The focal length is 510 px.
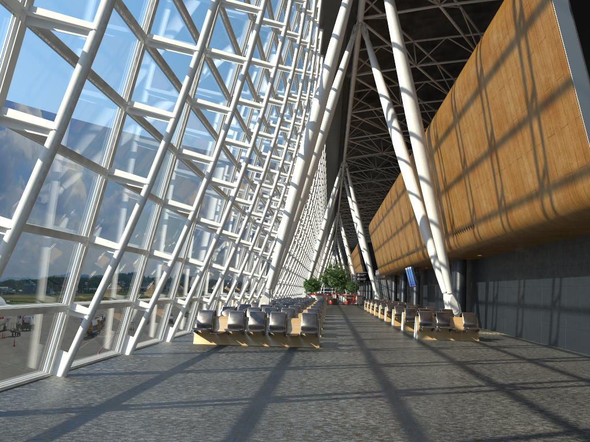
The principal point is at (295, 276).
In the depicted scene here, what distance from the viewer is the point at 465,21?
30.0 metres

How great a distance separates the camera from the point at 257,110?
17147mm

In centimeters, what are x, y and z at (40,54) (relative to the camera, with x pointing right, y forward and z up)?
(-295, 590, 258)

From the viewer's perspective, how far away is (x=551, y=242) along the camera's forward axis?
15.0m

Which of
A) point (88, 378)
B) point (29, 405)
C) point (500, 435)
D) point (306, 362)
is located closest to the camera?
point (500, 435)

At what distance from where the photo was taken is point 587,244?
42.5 feet

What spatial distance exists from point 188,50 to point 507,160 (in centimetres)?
840

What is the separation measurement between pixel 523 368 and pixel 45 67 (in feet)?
31.4

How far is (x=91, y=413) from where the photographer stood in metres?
5.75

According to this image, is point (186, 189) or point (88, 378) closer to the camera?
point (88, 378)

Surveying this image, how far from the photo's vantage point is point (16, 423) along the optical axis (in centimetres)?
526

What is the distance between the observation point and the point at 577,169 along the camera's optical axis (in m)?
9.57

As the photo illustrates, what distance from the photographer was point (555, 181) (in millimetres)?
10501

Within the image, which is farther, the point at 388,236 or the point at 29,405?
the point at 388,236

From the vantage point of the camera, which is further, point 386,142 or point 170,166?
point 386,142

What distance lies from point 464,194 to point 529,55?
676cm

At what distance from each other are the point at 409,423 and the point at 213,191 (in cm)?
1044

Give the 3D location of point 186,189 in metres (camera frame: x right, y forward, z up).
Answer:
(-2.60, 12.25, 2.10)

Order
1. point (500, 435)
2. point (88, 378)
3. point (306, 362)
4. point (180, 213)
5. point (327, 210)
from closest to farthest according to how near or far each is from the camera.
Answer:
point (500, 435), point (88, 378), point (306, 362), point (180, 213), point (327, 210)

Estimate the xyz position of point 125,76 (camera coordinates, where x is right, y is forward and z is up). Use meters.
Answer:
(-2.64, 7.94, 3.13)

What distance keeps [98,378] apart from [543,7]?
10231mm

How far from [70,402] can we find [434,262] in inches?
698

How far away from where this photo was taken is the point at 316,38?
21542 mm
